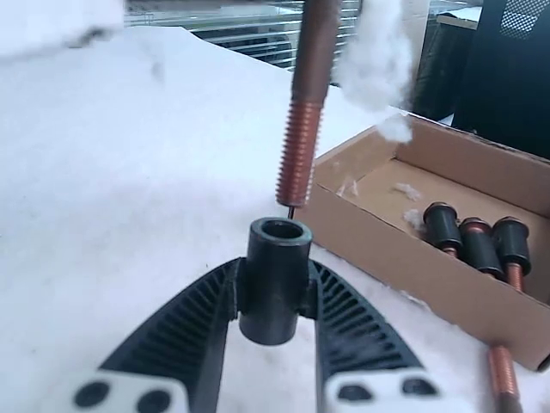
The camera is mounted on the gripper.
From the viewpoint of this photo, the surface at <344, 386> is 7.7 cm away.
The z-distance from the camera to the surface at <417, 379> is 8.0 cm.
Comparing the surface at <206, 135> with the surface at <267, 107>, the object at greater depth is the surface at <267, 107>.
Seen from the camera, the surface at <77, 289> lies at a depth of 19.6 cm.
The surface at <186, 121> sits 37.0 cm from the camera.
